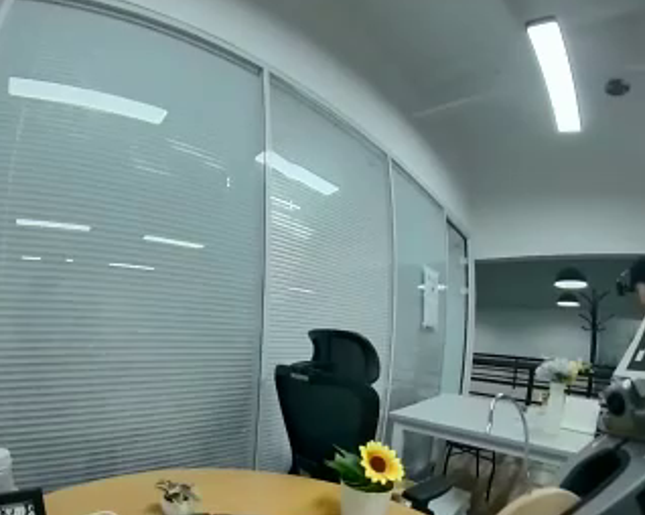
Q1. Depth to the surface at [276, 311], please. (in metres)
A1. 1.21 m.

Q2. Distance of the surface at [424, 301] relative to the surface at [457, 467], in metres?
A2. 1.43 m.

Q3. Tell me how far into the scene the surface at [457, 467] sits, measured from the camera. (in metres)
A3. 2.28 m.

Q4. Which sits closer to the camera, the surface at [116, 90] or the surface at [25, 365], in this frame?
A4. The surface at [25, 365].

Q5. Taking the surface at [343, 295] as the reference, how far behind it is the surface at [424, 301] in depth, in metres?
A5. 0.81 m.

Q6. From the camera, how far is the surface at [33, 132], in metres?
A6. 0.65 m.

